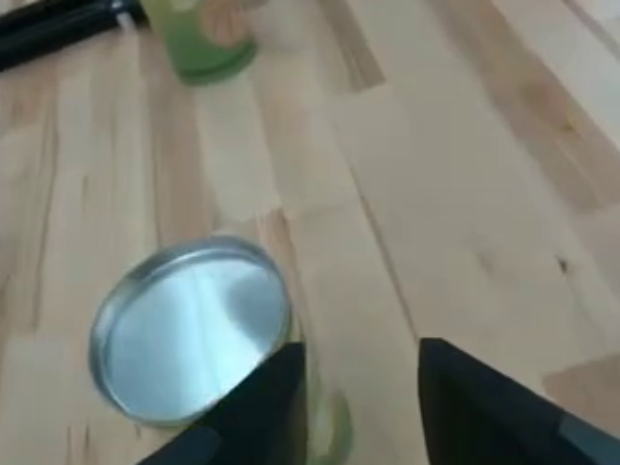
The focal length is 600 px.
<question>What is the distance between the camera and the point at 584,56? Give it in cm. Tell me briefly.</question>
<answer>Maybe 36.9 centimeters.</answer>
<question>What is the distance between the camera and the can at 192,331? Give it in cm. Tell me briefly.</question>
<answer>Maybe 18.4 centimeters.</answer>
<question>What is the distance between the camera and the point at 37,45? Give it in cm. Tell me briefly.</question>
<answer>Maybe 55.7 centimeters.</answer>
